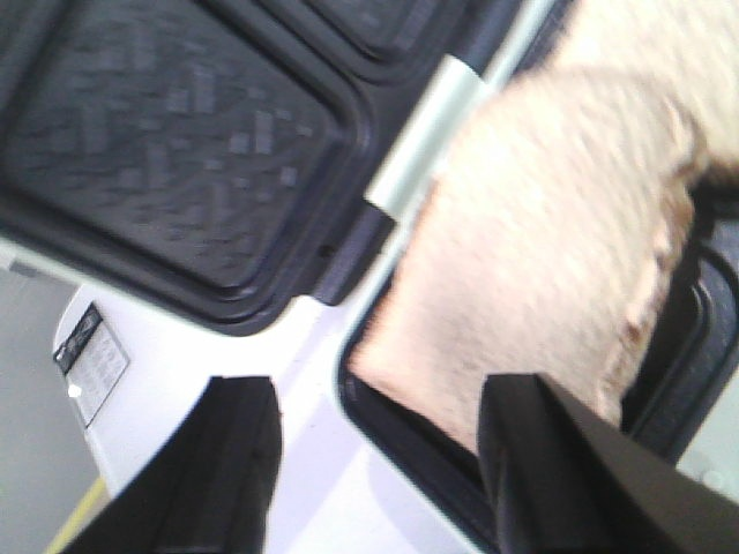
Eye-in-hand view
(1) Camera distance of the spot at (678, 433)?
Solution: 6.8 inches
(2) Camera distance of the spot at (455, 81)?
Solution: 10.4 inches
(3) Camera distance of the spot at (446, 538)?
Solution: 10.4 inches
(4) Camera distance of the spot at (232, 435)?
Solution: 3.6 inches
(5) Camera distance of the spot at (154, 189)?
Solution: 8.6 inches
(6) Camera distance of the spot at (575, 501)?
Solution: 3.0 inches
